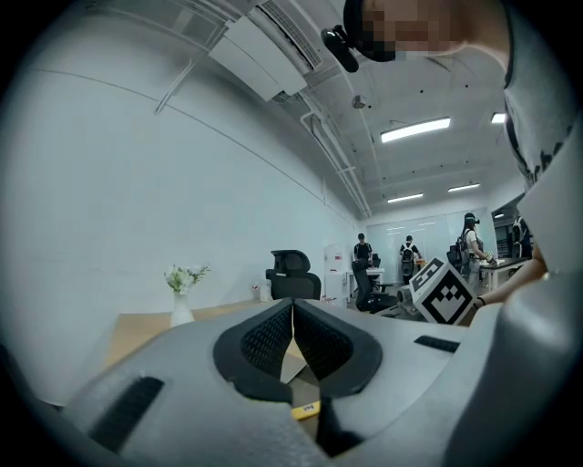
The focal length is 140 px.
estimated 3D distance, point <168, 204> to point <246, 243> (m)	0.63
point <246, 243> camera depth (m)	1.10
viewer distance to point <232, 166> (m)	1.07
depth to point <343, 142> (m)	2.39
